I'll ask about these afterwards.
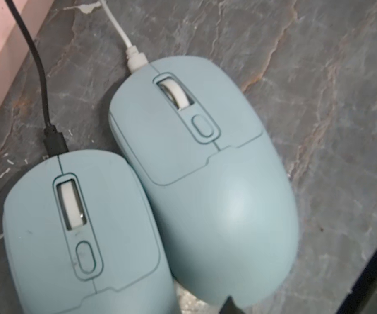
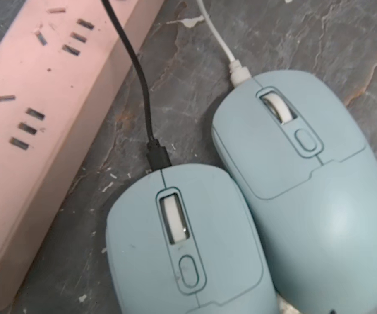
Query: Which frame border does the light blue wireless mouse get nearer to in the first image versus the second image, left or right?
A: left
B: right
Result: A
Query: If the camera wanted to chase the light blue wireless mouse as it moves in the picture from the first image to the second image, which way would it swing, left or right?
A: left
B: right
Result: B
